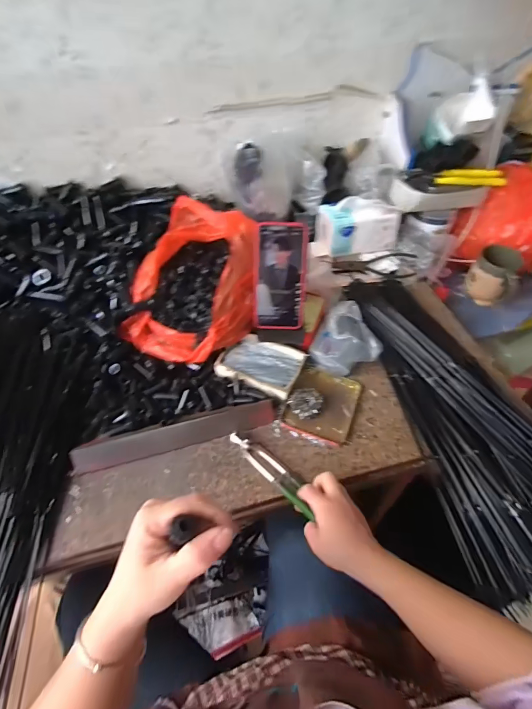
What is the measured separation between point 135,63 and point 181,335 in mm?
481

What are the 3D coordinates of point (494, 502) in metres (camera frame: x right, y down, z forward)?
(0.288, 0.187, 0.474)

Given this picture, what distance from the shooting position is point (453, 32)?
72.5 cm

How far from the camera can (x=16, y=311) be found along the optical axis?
2.088ft

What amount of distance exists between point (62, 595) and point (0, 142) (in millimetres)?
738

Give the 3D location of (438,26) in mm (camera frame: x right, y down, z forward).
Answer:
(329, -628, 719)

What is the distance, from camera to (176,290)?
628 mm

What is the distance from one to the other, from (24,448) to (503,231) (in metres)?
0.950

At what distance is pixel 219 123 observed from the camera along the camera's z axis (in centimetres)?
76.6

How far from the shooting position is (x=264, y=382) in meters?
0.589

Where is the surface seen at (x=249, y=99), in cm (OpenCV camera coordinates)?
(-3.3, -49.1, 72.4)

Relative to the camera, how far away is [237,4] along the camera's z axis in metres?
0.614

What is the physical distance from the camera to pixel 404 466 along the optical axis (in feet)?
1.803

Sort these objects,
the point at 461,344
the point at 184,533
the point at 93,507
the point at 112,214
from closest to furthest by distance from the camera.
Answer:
the point at 184,533 → the point at 93,507 → the point at 461,344 → the point at 112,214

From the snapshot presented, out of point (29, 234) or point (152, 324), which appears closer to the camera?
point (152, 324)

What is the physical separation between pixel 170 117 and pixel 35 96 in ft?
0.736

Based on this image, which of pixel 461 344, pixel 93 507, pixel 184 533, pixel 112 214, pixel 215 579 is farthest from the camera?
pixel 215 579

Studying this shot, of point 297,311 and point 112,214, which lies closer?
point 297,311

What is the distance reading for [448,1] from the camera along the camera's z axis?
2.274 ft

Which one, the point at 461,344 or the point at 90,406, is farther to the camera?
the point at 461,344

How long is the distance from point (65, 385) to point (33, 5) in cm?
57.3

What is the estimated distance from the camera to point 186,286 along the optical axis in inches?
25.27

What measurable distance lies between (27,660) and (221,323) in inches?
17.97
